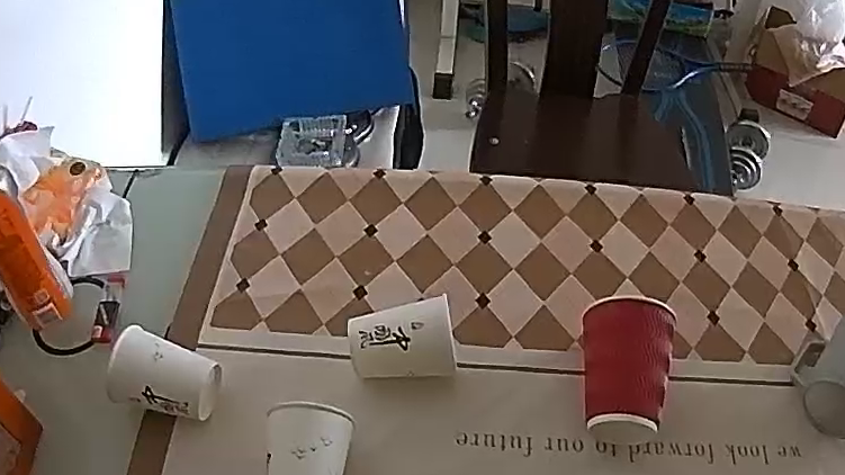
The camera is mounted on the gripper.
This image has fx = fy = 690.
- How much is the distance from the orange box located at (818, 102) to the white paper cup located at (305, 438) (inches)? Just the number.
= 86.5
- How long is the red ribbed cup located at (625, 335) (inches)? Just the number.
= 4.9
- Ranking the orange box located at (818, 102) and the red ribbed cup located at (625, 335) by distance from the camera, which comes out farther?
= orange box
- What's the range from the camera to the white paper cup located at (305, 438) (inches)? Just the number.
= 20.6
